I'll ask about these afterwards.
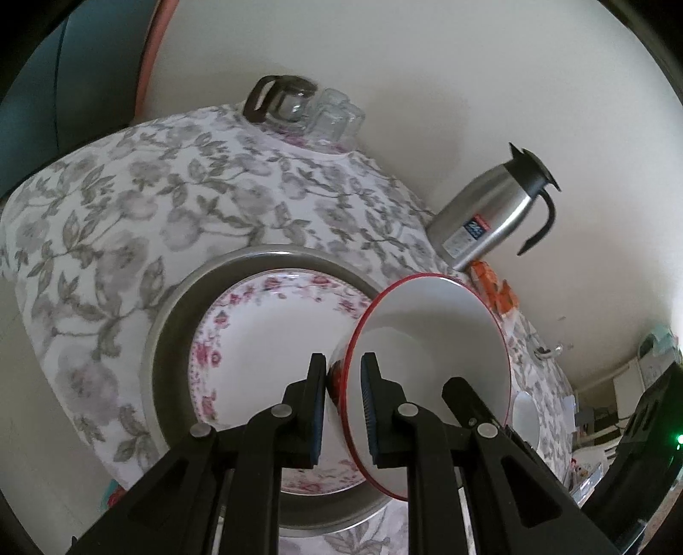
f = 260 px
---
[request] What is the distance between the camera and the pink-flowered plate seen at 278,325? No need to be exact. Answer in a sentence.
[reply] The z-distance from the camera to the pink-flowered plate seen at 278,325 is 22 cm.
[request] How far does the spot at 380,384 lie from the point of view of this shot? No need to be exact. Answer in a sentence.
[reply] The spot at 380,384 lies at roughly 10 cm from the camera.
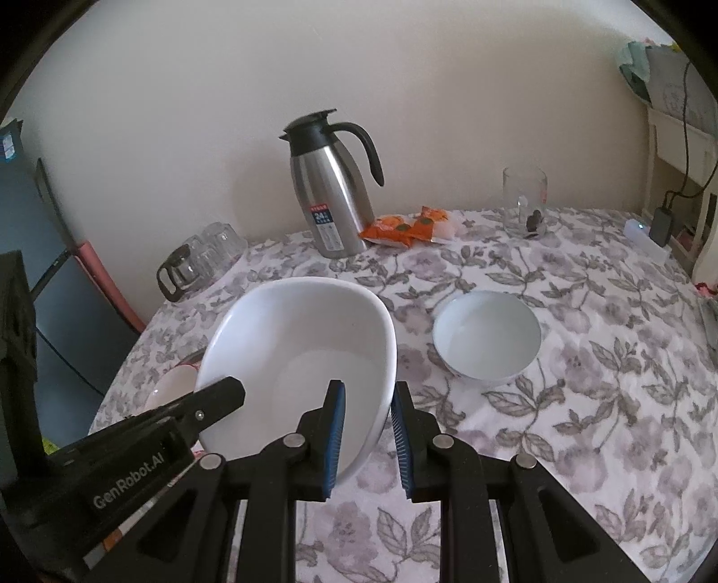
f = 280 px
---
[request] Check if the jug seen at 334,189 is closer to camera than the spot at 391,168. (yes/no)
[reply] yes
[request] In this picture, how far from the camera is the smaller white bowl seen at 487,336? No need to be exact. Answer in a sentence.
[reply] From the lens, the smaller white bowl seen at 487,336 is about 29 cm away.
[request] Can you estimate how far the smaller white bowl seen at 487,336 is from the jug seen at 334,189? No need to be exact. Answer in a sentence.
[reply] The smaller white bowl seen at 487,336 lies at a distance from the jug seen at 334,189 of about 34 cm.
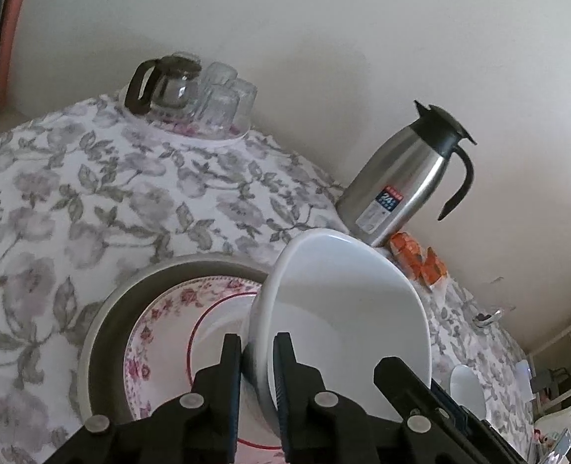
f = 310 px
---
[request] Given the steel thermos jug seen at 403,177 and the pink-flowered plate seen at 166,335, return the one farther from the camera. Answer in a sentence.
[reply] Out of the steel thermos jug seen at 403,177 and the pink-flowered plate seen at 166,335, the one further from the camera is the steel thermos jug.
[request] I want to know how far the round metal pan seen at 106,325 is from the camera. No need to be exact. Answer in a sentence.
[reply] The camera sees the round metal pan seen at 106,325 at a depth of 19 cm.
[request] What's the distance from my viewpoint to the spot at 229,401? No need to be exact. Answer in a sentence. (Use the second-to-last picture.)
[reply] The range from the camera to the spot at 229,401 is 13 cm.
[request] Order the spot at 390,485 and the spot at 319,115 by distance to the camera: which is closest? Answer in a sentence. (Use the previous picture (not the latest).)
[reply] Of the spot at 319,115 and the spot at 390,485, the one nearer the lens is the spot at 390,485.
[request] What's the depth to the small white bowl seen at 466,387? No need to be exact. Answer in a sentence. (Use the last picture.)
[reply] The small white bowl seen at 466,387 appears at a camera distance of 38 cm.
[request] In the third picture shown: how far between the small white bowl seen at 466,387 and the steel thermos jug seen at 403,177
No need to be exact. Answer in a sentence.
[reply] The actual distance between the small white bowl seen at 466,387 and the steel thermos jug seen at 403,177 is close to 36 cm.
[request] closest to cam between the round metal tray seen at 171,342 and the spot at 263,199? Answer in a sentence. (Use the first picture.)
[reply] From the camera's viewpoint, the closer of the round metal tray seen at 171,342 and the spot at 263,199 is the round metal tray seen at 171,342.
